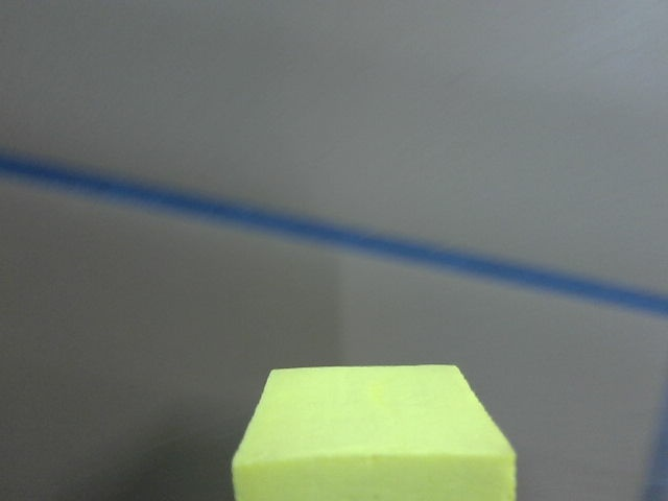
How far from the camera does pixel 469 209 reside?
0.206 m

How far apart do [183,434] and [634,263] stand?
20.7 cm

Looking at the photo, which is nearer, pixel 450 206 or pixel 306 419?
pixel 306 419

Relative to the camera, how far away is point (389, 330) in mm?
207

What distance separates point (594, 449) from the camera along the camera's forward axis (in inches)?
8.37

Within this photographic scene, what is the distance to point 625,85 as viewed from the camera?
0.204 metres

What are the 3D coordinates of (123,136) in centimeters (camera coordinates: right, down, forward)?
(-8.7, -4.8, 19.9)

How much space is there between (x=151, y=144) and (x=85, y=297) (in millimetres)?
70

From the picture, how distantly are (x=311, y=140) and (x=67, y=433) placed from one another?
0.528 ft

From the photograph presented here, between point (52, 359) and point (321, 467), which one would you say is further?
point (52, 359)

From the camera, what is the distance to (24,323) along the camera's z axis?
0.662 feet

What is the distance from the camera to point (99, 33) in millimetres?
196

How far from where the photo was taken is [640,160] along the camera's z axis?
0.207 meters

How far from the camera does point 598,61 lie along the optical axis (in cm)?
20.3

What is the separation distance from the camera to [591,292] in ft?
0.688

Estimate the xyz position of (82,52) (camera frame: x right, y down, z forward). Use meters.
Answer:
(-0.102, -0.081, 0.196)

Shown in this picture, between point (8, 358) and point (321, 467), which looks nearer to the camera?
point (321, 467)

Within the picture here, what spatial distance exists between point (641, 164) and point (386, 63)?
117 millimetres

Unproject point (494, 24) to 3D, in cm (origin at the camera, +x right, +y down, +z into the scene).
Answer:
(6.6, -9.4, 20.0)

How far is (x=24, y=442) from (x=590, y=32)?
0.962 feet

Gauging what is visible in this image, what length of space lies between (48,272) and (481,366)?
18.7 centimetres
